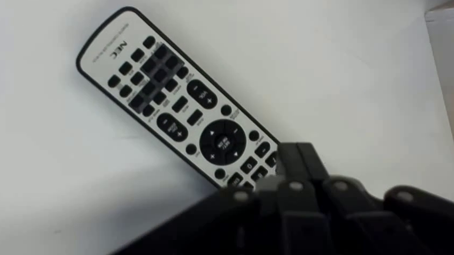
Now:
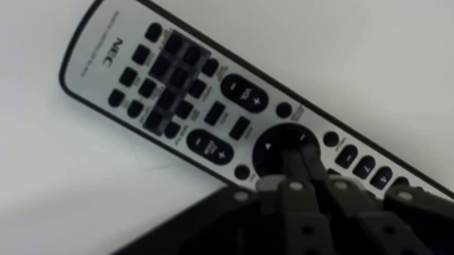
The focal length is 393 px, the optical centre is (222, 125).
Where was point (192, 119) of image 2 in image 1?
[163, 105]
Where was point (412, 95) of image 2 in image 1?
[316, 118]
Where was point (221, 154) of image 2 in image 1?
[179, 133]
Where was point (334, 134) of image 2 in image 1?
[256, 132]
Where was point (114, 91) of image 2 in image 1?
[114, 76]
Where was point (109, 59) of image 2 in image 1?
[115, 53]
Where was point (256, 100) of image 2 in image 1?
[209, 100]
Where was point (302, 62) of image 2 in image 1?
[245, 81]
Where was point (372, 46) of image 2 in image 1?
[294, 79]
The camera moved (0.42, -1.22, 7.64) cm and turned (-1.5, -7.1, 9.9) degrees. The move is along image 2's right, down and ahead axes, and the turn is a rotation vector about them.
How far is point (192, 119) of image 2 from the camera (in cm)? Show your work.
Match in image 1: (163, 105)
Lens distortion: small
Without the rotation = (163, 105) rotated by (1.5, 7.1, -9.9) degrees = (208, 101)
Disparity in y = 101 - 119 = -18 px
Pixels from centre = 101 - 125 = -24 px
Depth = (focal length * move down - pixels from centre * move ahead) / disparity = (393 * (-1.22) - (-24) * 7.64) / (-18) = (-479.46 - (-183.36)) / (-18) = -296.1 / (-18) = 16.5 cm
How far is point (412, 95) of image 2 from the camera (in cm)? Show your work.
Match in image 1: (316, 118)
Lens distortion: small
Without the rotation = (316, 118) rotated by (1.5, 7.1, -9.9) degrees = (366, 86)
Disparity in x = 366 - 412 = -46 px
Pixels from centre = 366 - 222 = 144 px
Depth = (focal length * move right - pixels from centre * move ahead) / disparity = (393 * 0.42 - 144 * 7.64) / (-46) = (165.06 - 1100.16) / (-46) = -935.1 / (-46) = 20.3 cm
